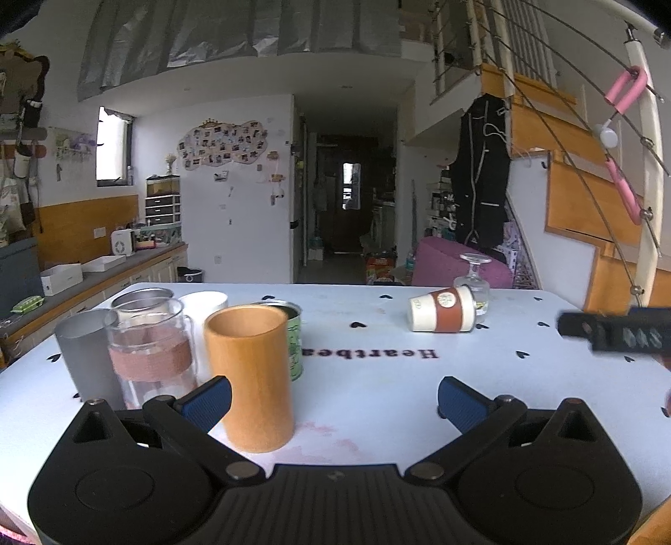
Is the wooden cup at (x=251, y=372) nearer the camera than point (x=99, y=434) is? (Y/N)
N.

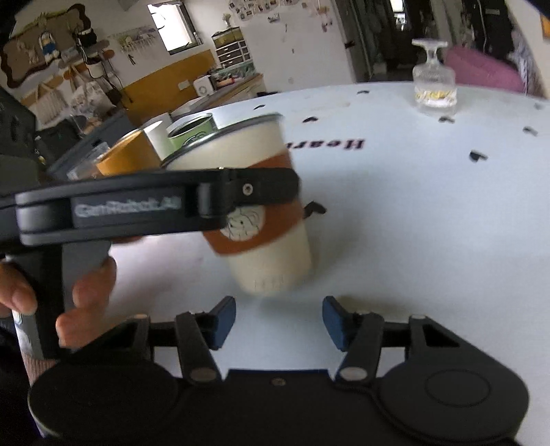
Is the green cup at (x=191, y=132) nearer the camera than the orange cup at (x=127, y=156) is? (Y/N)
N.

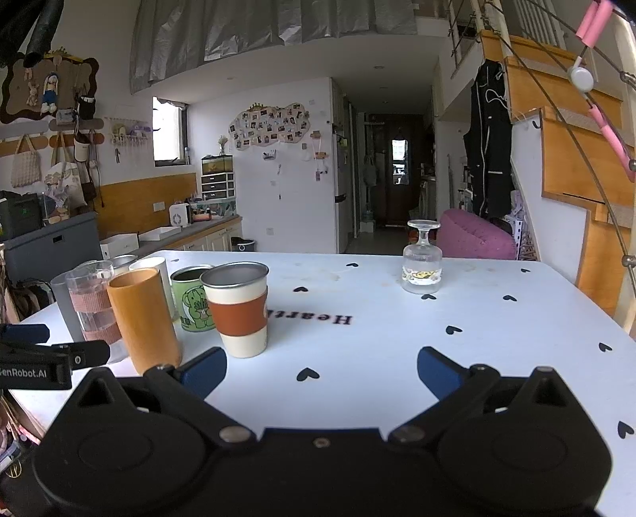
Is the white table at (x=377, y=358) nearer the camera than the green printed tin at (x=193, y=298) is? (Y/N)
Y.

